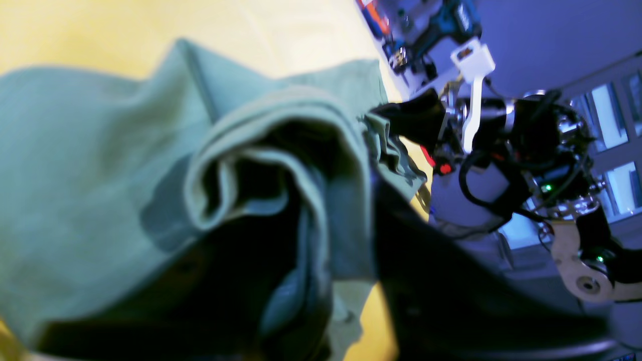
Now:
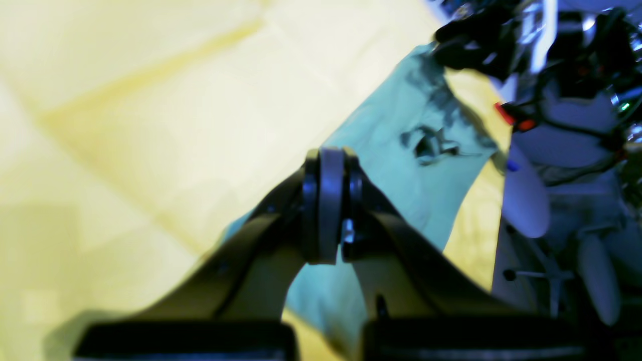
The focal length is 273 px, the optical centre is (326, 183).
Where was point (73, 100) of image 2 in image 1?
out of view
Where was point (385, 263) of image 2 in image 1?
on the gripper
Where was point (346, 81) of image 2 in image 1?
[283, 45]
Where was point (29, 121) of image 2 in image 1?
out of view
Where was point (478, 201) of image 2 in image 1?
hidden
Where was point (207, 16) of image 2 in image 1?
out of view
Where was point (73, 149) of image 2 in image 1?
out of view
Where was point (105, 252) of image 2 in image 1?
out of view
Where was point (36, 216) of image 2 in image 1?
out of view
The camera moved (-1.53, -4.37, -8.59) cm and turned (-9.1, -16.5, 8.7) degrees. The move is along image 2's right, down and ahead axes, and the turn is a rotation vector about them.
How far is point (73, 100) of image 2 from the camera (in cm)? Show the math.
Same point in image 1: out of view, so can't triangulate
Depth by eye ≈ 15.8 cm
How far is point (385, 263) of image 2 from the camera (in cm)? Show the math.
Same point in image 1: it moves with the camera, so can't triangulate
Depth by eye ≈ 7.5 cm
